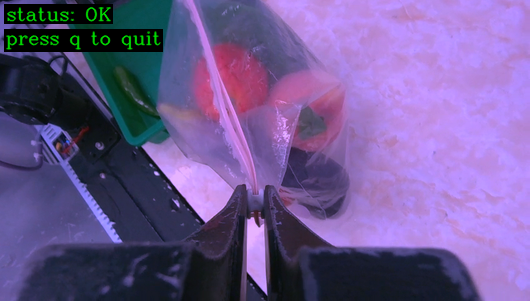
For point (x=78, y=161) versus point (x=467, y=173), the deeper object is point (x=78, y=161).
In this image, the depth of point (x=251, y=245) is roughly 7.2 cm.
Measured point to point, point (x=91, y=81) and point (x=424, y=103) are 58.3 cm apart.
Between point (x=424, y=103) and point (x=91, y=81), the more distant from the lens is point (x=91, y=81).
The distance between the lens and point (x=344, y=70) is 42.1 cm.
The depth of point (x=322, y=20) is 44.6 cm.
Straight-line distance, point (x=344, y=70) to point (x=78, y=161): 48.2 cm.
